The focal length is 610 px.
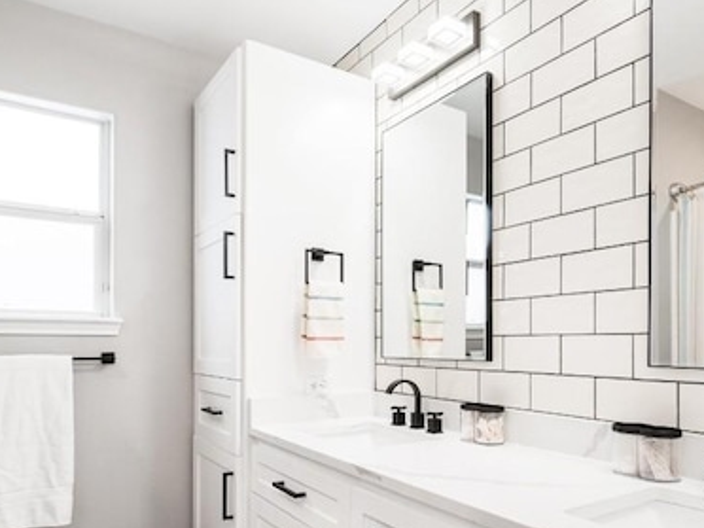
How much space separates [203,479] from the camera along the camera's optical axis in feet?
8.95

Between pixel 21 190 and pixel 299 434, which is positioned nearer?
pixel 299 434

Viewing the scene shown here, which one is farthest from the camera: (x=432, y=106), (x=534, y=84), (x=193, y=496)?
(x=193, y=496)

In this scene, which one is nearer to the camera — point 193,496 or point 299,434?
point 299,434

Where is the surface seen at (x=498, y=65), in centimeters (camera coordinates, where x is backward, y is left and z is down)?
(-209, -51, -67)

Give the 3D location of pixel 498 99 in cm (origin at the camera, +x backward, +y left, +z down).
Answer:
(-208, -50, -56)

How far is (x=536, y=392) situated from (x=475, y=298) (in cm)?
42

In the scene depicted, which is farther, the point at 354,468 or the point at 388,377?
the point at 388,377

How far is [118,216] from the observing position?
9.26 ft

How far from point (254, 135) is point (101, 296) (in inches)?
41.2

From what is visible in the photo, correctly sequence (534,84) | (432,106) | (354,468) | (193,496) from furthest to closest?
1. (193,496)
2. (432,106)
3. (534,84)
4. (354,468)

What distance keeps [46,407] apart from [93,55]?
1.54 metres

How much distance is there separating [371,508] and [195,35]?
234cm

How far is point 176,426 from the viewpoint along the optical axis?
286cm

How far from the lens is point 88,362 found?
270cm

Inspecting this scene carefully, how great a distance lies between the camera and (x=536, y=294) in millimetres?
1849

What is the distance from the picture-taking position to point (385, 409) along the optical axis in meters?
2.54

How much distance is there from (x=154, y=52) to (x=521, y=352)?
222 centimetres

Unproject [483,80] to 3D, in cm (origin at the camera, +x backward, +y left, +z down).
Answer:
(-211, -46, -63)

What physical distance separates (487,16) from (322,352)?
140 cm

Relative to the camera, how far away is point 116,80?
2890 millimetres

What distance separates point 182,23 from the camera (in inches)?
112

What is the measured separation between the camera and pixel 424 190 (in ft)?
7.89
